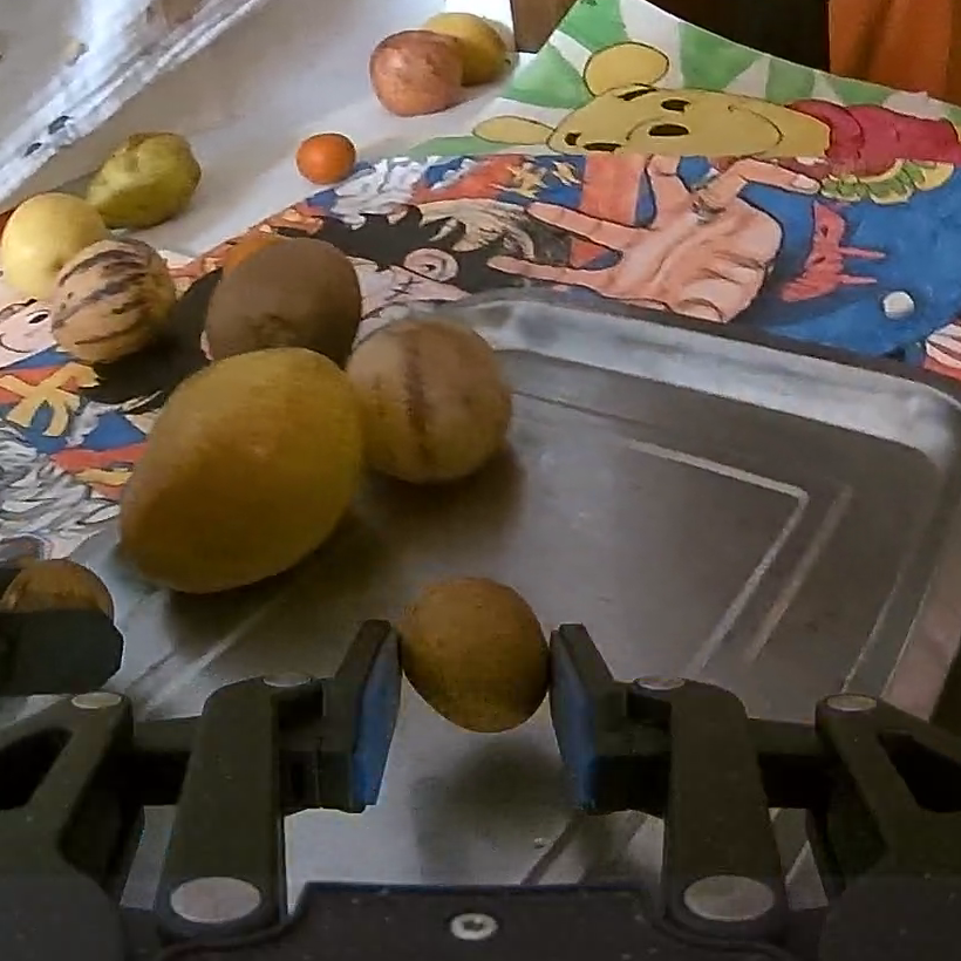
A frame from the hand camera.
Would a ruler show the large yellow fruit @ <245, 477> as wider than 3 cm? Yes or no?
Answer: Yes.
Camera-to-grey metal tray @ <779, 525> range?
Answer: 21.0 cm.
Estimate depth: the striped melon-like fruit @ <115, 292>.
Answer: 31.1 cm.
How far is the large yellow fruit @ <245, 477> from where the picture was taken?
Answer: 19.9 cm.
